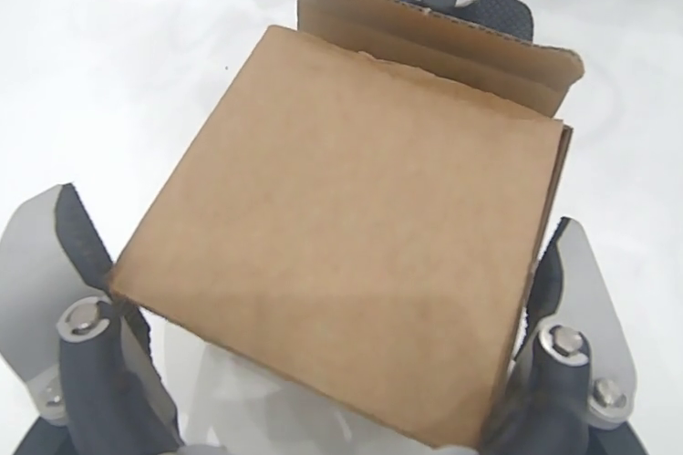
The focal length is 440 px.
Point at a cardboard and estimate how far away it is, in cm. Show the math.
Pixel: (351, 222)
Endpoints: (286, 377), (437, 13)
Span in pixels = sqrt((437 - 286)^2 + (377 - 13)^2) = 394 px
Physical span: about 9.1 cm
Depth = focal length * physical span / span in pixels = 440 * 9.1 / 394 = 10.2 cm
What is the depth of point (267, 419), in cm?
14.8
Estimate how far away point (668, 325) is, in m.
0.16
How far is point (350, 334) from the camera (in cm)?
8.6
